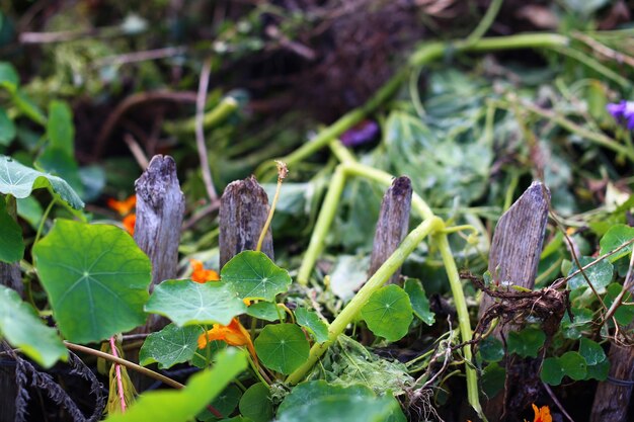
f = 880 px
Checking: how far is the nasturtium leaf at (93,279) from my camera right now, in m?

I'd estimate 0.722 meters.

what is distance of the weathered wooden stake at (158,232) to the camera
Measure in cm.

I'd say 83.7 centimeters.

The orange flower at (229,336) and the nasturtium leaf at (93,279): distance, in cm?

I'd say 13.2 centimeters.

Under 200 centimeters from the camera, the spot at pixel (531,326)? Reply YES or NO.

YES

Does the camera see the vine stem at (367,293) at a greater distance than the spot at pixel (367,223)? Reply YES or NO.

NO

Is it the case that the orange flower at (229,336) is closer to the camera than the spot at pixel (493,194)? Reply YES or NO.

YES

